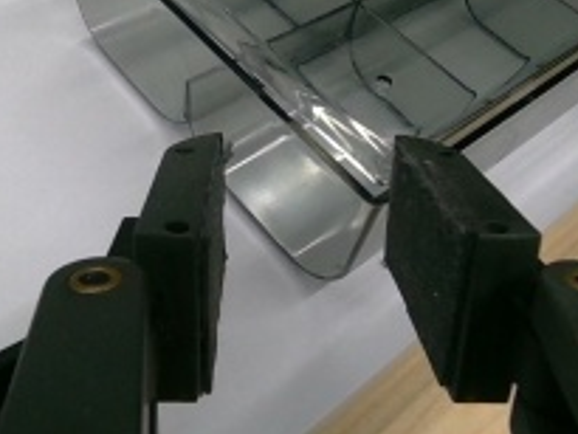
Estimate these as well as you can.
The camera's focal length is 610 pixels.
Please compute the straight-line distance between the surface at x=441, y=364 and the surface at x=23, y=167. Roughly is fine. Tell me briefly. Best guess: 126 mm.
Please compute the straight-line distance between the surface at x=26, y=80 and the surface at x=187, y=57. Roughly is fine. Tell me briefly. Best guess: 66 mm.
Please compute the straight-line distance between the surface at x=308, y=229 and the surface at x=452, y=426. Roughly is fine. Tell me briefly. Best guess: 67 mm.
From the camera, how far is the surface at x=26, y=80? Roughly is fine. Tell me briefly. The camera is 181 mm from the surface at x=26, y=80.
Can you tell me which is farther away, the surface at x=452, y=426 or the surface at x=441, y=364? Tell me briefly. The surface at x=452, y=426 is deeper.
